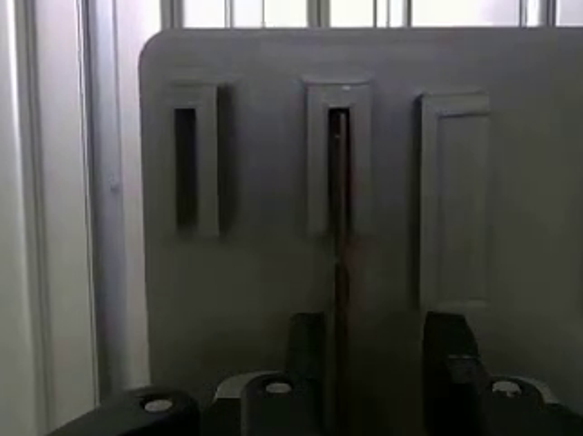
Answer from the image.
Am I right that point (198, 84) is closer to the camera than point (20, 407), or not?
yes
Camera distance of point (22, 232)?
approximately 0.203 metres
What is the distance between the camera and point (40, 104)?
approximately 0.196 metres
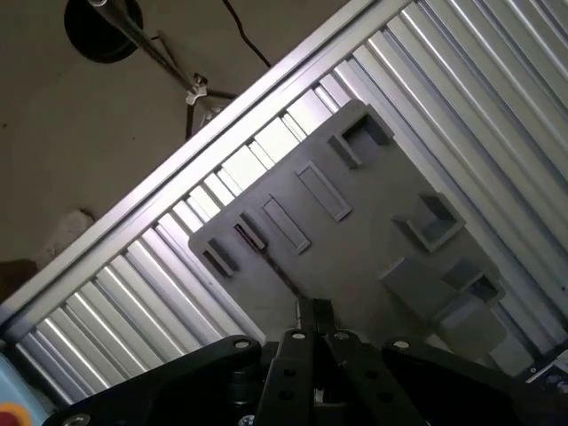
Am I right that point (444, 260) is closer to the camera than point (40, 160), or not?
yes
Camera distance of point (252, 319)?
approximately 0.327 metres
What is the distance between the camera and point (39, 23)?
approximately 1.078 metres
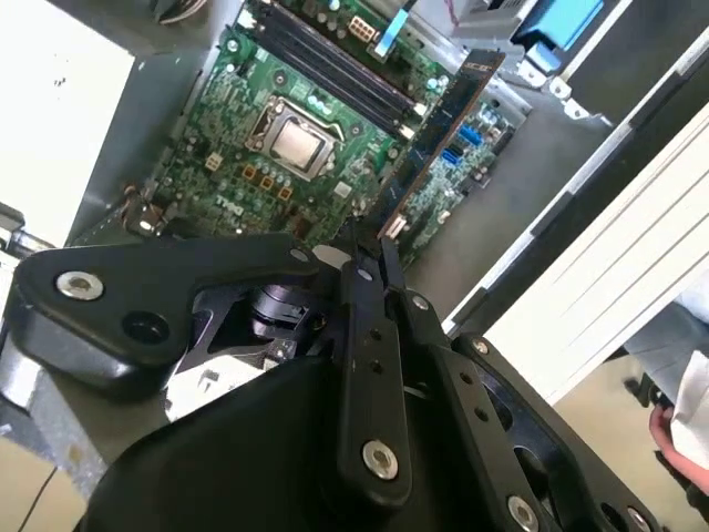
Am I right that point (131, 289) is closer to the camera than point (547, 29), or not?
yes
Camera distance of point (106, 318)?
approximately 0.066 metres
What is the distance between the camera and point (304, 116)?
approximately 0.371 metres
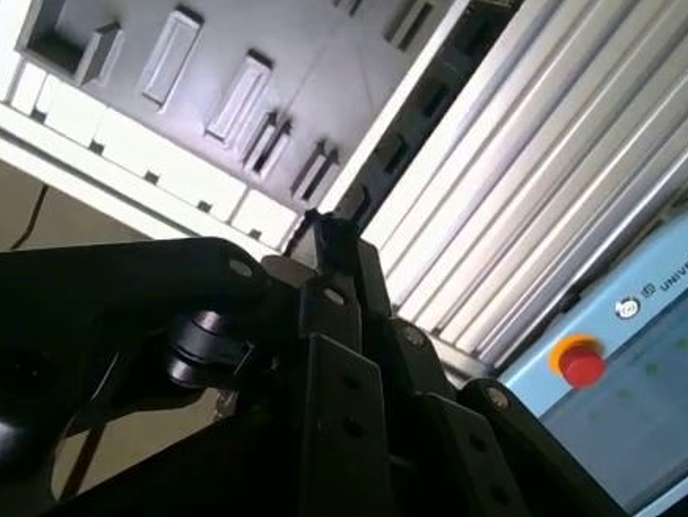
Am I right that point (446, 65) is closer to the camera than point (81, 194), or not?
yes
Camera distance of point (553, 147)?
approximately 0.425 metres
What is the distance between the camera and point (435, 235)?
approximately 0.446 metres
